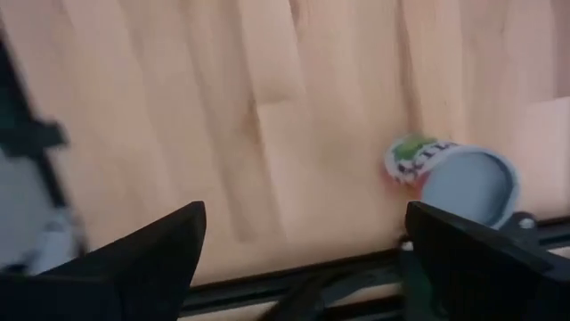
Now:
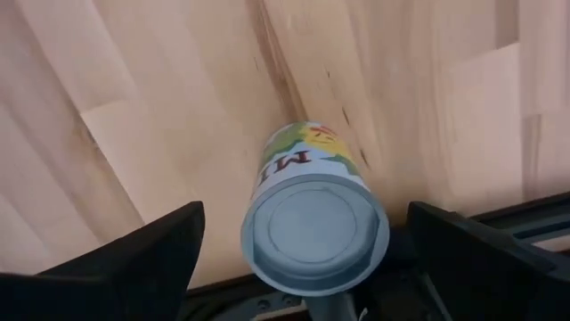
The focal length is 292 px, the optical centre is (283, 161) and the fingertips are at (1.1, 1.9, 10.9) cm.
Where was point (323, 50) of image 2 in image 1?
[443, 85]
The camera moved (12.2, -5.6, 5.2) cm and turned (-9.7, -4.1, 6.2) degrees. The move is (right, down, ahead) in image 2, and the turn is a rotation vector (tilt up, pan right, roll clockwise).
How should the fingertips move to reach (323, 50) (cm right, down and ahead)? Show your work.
Match in image 1: (443, 85)
Lens distortion: small
Without the rotation = (443, 85) rotated by (9.7, 4.1, -6.2) degrees = (471, 4)
Disparity in x = 471 - 323 = 148 px
Pixels from centre = 471 - 283 = 188 px
Depth = (focal length * move right - pixels from centre * move ahead) / disparity = (292 * 12.2 - 188 * 5.2) / 148 = (3562.4 - 977.6) / 148 = 2584.8 / 148 = 17.5 cm
Right of the camera = (x - centre x) * depth / focal length = (323 - 283) * 17.5 / 292 = 2.4 cm
Down from the camera = (y - centre y) * depth / focal length = (50 - 161) * 17.5 / 292 = -6.7 cm
Offset = (right, down, depth) - fingertips = (2.4, -6.7, 17.5) - (1.1, 1.9, 10.9) = (1.3, -8.6, 6.6) cm
Between the fingers? no
